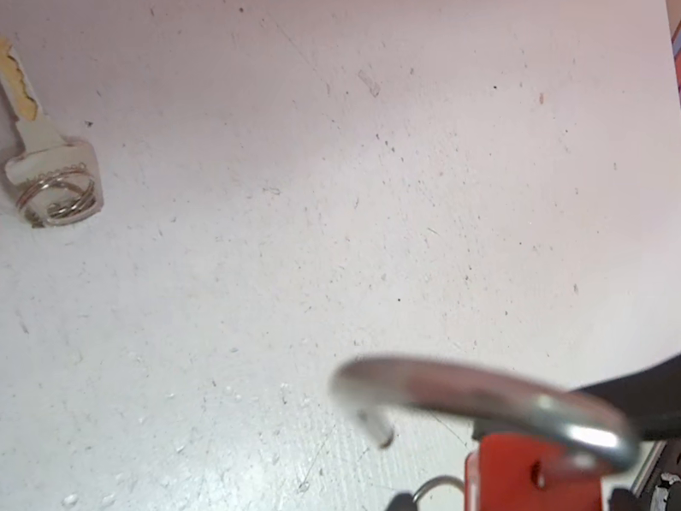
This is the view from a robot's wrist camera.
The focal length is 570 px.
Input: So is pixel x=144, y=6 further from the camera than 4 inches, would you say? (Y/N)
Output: Y.
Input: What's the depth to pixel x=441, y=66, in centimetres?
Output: 31.5 centimetres.
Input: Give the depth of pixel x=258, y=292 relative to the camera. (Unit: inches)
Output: 9.7 inches.
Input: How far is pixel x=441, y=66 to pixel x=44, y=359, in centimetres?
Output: 21.7 centimetres.
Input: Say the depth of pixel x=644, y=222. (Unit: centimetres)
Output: 50.1 centimetres.
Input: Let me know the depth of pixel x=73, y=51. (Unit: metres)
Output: 0.207 metres.
